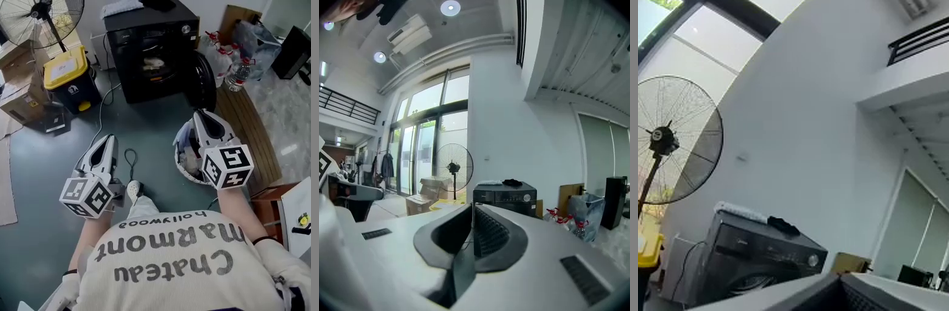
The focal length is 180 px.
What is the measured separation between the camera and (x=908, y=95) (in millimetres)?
1493

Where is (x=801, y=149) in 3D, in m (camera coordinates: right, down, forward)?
(0.065, -0.057, 1.703)

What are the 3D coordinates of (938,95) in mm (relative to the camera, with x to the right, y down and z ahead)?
(1455, -691, 1535)

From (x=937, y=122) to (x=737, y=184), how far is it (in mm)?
2294

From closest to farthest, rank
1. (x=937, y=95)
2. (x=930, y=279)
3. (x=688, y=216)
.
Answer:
(x=688, y=216)
(x=937, y=95)
(x=930, y=279)

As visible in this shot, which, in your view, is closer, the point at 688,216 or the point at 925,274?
the point at 688,216

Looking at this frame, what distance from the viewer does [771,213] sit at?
156.0cm

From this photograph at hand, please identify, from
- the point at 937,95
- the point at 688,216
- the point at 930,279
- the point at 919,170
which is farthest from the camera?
the point at 919,170

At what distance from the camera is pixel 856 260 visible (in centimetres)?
187.9

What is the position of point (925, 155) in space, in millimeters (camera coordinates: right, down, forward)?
(2050, -61, 2447)

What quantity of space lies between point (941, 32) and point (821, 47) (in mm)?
1475

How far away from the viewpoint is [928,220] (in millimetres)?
2915

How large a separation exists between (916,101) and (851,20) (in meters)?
1.304

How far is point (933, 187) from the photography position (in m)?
2.723

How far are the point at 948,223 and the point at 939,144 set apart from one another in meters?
2.892

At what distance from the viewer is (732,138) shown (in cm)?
147.6

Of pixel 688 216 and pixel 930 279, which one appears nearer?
pixel 688 216

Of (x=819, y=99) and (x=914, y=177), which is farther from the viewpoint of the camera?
(x=914, y=177)

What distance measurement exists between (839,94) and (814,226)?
1.389 metres

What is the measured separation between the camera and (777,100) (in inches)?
64.34

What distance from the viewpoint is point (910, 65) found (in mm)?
1479

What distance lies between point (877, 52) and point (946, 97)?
1.120 metres

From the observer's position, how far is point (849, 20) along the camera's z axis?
6.604 feet
